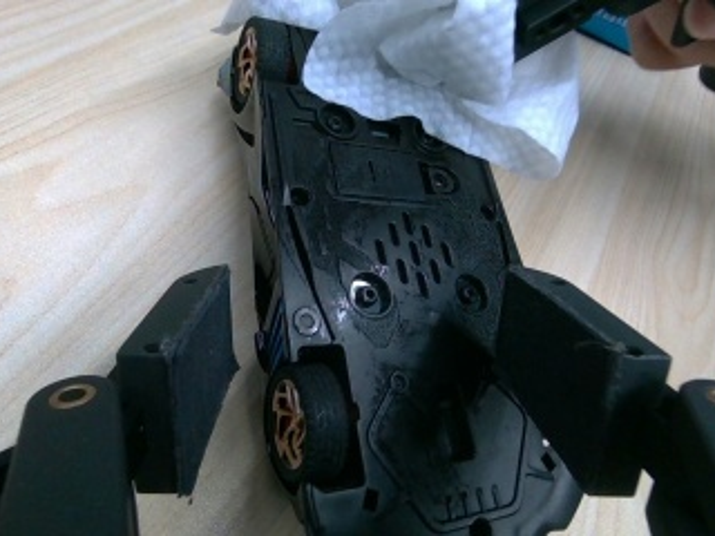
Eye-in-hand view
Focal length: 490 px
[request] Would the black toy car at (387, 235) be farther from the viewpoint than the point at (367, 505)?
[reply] Yes
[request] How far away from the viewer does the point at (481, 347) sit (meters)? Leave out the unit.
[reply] 0.098
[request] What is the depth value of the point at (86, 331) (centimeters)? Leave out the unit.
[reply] 11.0
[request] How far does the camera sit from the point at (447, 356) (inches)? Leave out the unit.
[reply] 3.7
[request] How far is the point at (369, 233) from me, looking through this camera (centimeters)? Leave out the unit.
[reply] 10.1
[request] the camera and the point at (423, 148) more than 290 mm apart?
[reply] No
